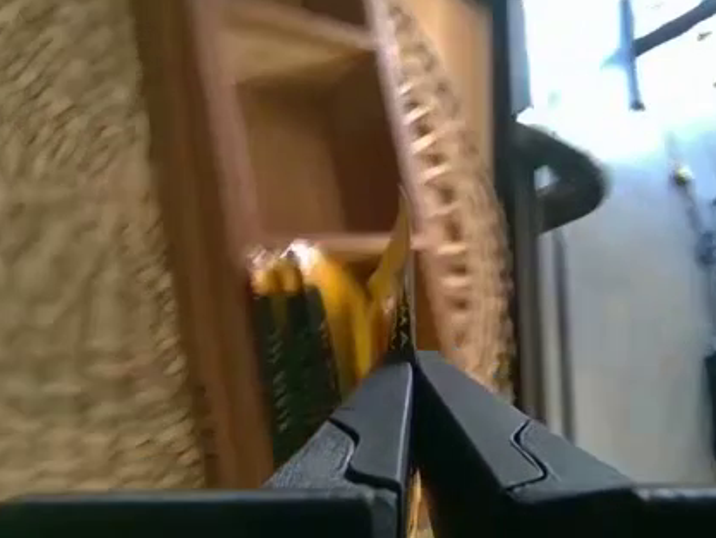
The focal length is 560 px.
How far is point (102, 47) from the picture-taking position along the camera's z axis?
193 millimetres

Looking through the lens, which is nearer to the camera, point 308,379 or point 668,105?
point 308,379

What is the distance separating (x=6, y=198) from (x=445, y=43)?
24.9 cm

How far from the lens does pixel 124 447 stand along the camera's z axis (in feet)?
0.541

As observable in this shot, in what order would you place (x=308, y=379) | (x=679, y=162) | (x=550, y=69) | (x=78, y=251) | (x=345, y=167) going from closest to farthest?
(x=308, y=379) < (x=78, y=251) < (x=345, y=167) < (x=550, y=69) < (x=679, y=162)

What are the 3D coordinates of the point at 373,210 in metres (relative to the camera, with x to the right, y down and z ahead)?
(0.006, -0.023, 0.221)

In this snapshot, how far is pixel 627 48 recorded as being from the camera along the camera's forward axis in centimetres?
271.8

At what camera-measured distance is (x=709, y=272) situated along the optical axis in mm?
2612

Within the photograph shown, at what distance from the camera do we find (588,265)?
77.93 inches

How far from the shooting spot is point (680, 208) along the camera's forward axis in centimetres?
259.4

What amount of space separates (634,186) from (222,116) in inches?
100.30

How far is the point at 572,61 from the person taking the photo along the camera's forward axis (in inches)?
92.21

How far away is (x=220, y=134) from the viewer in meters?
0.158

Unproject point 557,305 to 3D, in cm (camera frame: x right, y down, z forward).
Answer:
(65.3, 11.9, 180.8)

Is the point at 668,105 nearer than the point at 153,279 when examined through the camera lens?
No

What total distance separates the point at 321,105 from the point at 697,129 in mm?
3417
